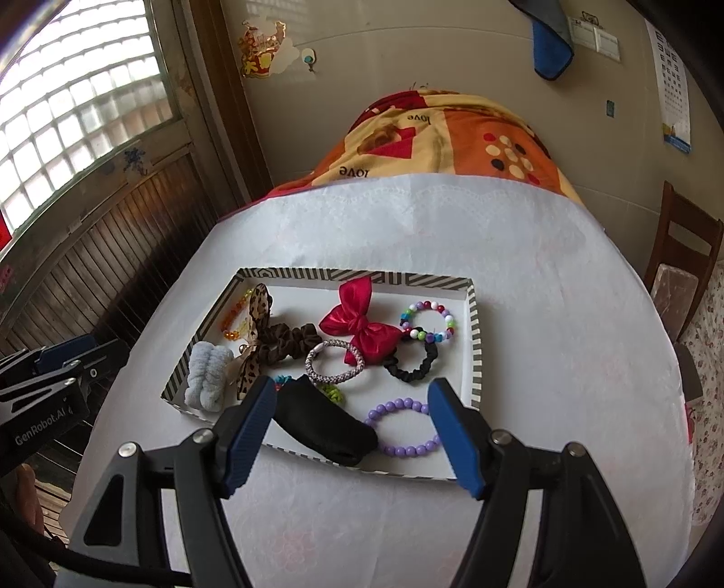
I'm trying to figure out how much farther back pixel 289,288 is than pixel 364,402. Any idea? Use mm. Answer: Approximately 129 mm.
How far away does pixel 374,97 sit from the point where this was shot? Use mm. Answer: Approximately 540 mm.
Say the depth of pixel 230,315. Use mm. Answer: Approximately 369 mm.
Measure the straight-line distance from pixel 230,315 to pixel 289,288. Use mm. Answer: Approximately 94 mm.
